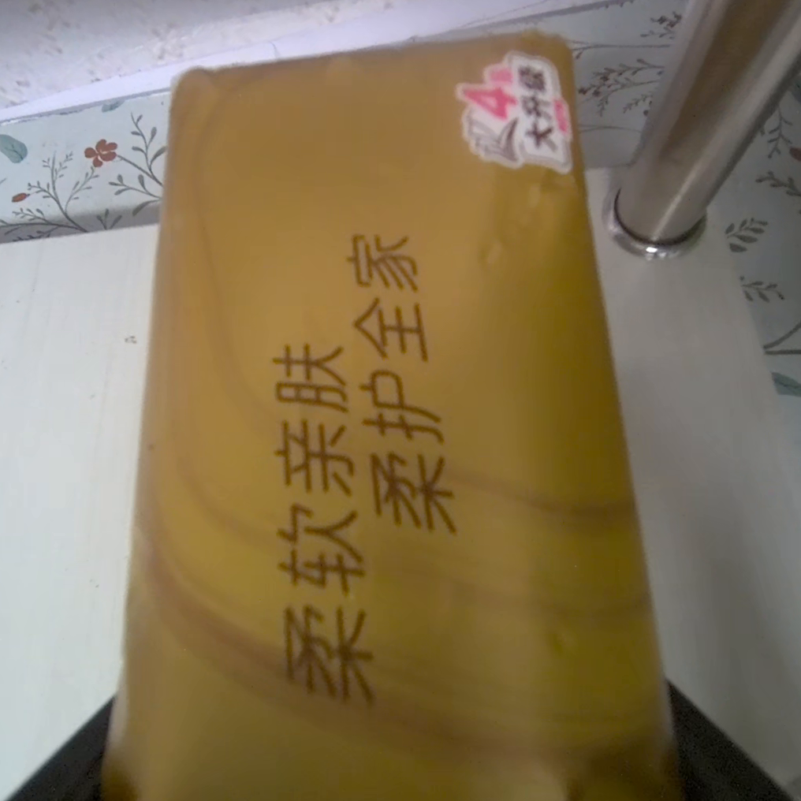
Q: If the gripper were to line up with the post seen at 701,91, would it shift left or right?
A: Right, no doubt.
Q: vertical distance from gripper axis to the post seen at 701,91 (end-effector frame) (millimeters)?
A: Roughly 91 mm up.
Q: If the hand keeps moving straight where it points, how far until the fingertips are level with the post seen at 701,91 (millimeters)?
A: About 79 mm along the axis.
